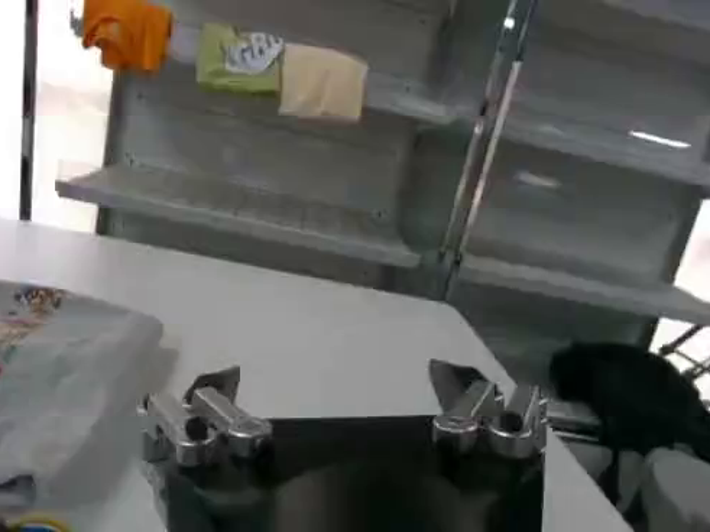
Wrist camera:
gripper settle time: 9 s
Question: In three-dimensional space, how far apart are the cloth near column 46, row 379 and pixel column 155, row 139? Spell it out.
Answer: one hundred thirty-two centimetres

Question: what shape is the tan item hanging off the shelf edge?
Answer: roughly rectangular

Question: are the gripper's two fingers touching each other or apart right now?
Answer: The two fingers are apart, with a wide gap between them.

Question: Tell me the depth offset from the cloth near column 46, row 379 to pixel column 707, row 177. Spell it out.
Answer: one hundred six centimetres

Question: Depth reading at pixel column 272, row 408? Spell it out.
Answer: thirty-six centimetres

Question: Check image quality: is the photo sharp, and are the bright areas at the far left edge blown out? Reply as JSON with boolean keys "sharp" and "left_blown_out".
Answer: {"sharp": false, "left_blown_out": true}

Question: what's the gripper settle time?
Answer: 9 s

